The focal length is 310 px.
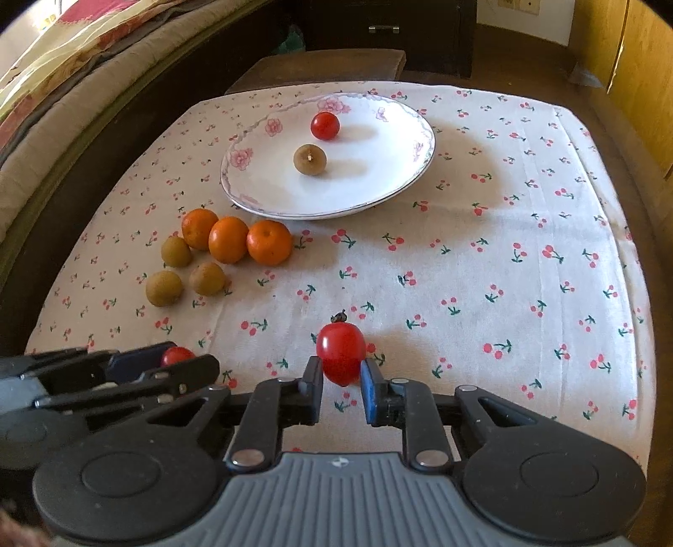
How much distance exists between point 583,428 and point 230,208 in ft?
1.05

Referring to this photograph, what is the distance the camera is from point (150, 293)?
207 millimetres

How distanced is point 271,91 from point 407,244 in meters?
0.33

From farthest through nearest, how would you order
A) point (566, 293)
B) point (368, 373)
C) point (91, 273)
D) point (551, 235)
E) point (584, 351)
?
point (91, 273), point (551, 235), point (566, 293), point (584, 351), point (368, 373)

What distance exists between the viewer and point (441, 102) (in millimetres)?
300

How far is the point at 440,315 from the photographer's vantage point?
18.9 centimetres

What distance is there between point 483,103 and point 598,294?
25.3 cm

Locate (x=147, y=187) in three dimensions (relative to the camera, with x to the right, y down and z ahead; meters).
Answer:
(-0.226, -0.124, 0.303)

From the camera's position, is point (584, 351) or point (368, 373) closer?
point (368, 373)

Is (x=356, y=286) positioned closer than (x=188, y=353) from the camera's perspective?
No

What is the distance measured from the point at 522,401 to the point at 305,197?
0.22m

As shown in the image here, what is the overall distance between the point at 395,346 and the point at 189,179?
274 mm

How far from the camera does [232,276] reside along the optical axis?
226mm

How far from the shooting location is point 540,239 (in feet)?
0.65

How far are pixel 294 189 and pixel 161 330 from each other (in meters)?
0.16

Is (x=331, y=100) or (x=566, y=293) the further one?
(x=331, y=100)

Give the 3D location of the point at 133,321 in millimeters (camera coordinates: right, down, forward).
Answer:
(-172, 24, 220)

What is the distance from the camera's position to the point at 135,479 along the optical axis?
42 mm

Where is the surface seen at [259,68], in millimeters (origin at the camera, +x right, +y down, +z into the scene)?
(-141, -395, 437)

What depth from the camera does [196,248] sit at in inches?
9.07

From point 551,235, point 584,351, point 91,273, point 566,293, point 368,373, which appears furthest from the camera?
point 91,273

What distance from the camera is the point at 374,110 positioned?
0.27 metres

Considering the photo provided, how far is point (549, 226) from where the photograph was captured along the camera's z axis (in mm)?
201
